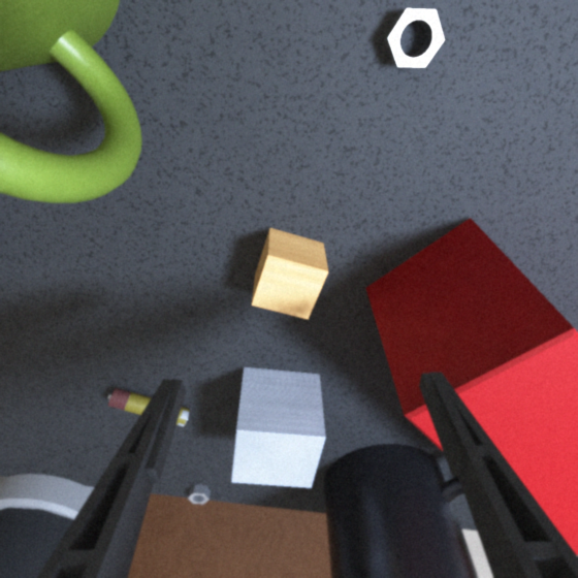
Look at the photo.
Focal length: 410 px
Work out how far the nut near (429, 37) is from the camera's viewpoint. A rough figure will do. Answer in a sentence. The depth is 0.14 m.
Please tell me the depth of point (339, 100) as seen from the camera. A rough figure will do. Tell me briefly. About 0.15 m.
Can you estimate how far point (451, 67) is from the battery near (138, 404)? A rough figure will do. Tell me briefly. Close to 0.22 m.
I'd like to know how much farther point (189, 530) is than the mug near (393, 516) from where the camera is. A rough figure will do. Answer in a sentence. That's about 0.33 m.
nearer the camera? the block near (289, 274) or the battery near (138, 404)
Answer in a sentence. The closer one is the block.
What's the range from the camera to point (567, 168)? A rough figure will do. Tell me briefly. 0.17 m from the camera.
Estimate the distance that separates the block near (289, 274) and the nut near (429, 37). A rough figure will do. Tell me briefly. 0.09 m
